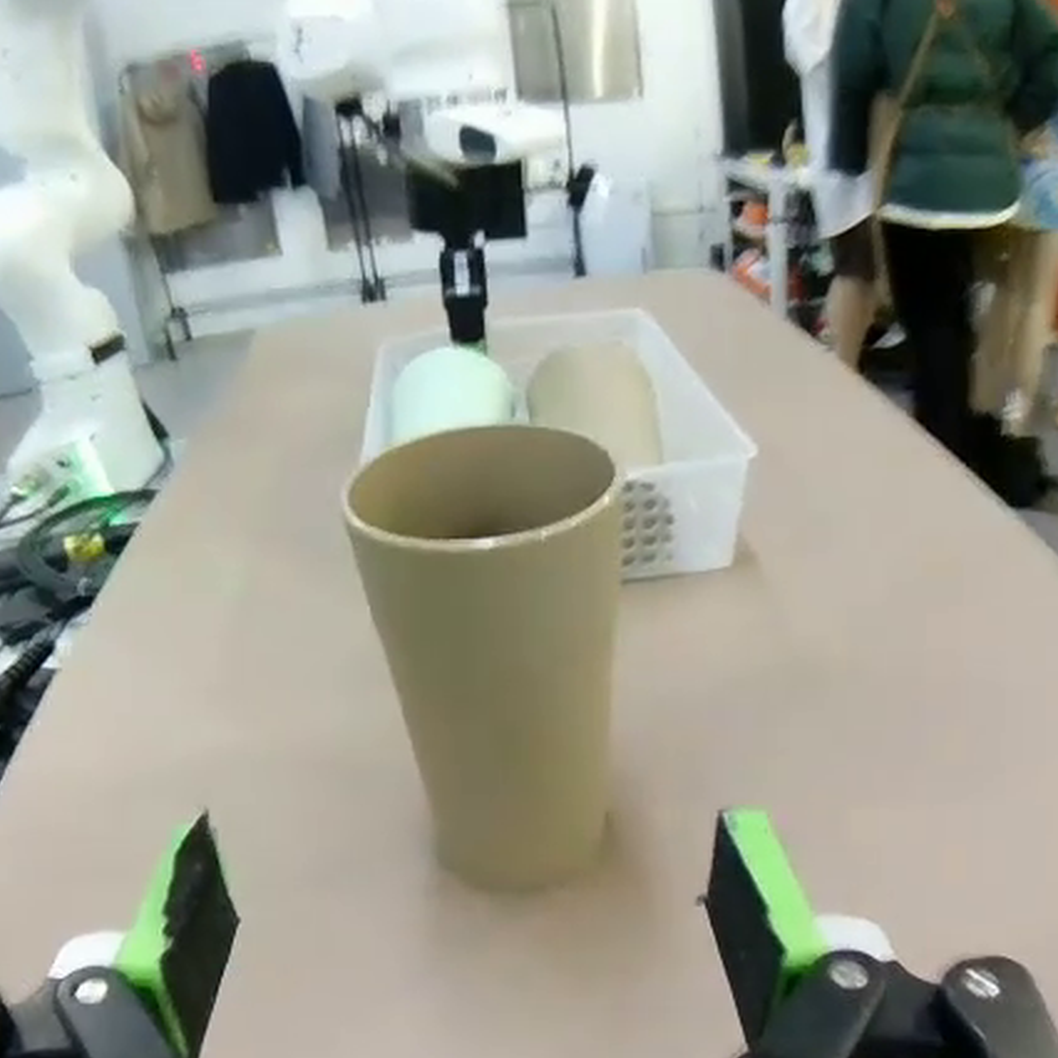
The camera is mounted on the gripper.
Not the length, the width: how wide is the tan cup @ (458, 502)? (Unit: cm) -> 7.0 cm.
What's the spatial distance between the tan cup @ (458, 502) and the basket @ (684, 502)? (Unit: cm) -> 19.4 cm.
For this photo, is the basket @ (684, 502) or the tan cup @ (458, 502) closer to the camera? -> The tan cup.
